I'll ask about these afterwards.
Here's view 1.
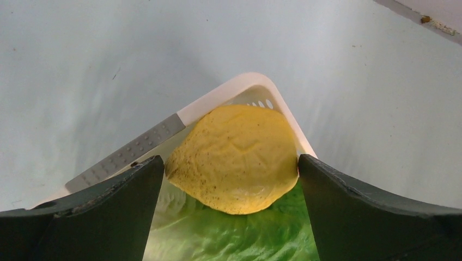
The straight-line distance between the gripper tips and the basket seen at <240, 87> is 1.9 in.
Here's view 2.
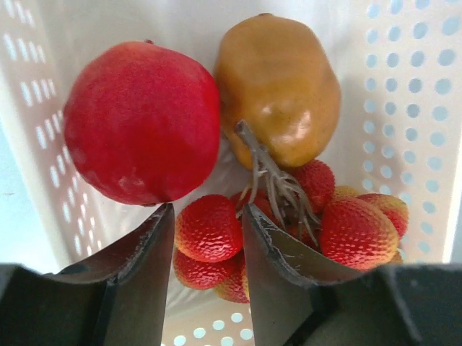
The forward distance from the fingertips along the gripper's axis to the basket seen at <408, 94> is 2.9 in.
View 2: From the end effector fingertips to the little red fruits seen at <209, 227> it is 0.7 in.
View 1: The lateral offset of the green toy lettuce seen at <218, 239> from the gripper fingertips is 0.3 in to the left.
